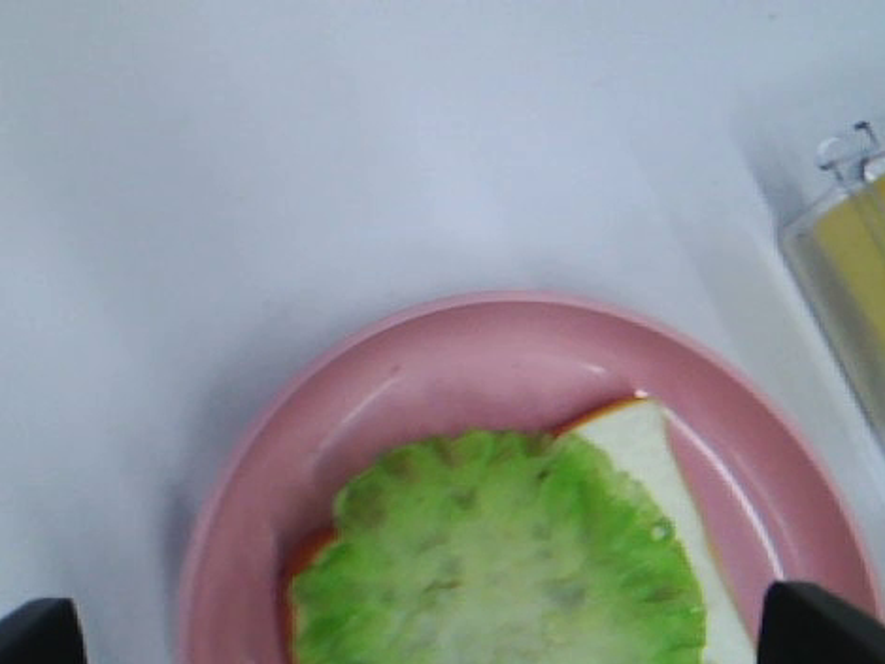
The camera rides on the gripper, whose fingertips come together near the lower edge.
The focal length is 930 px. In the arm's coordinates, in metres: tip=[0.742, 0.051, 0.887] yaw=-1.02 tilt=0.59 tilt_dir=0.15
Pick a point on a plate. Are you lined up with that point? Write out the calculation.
Plate: at (489, 359)
Where the gripper would land: (274, 610)
Error right in the image ≈ 0.063 m
Error up in the image ≈ 0.075 m
Image right, in the arm's axes = (cos(yaw), sin(yaw)) = (cos(-1.02), sin(-1.02)) = (0.523, -0.852)
Image up, in the arm's axes = (-sin(yaw), cos(yaw)) = (0.852, 0.523)
Move = error right × image right + error up × image up = 0.063 × (0.523, -0.852) + 0.075 × (0.852, 0.523) = (0.097, -0.014) m
Target = tip + move = (0.742, 0.051) + (0.097, -0.014) = (0.839, 0.037) m
Length of the move = √(0.097² + (-0.014)²) = 0.098 m
Lined up (within 0.02 m)? 0.098 ≥ 0.02, so no
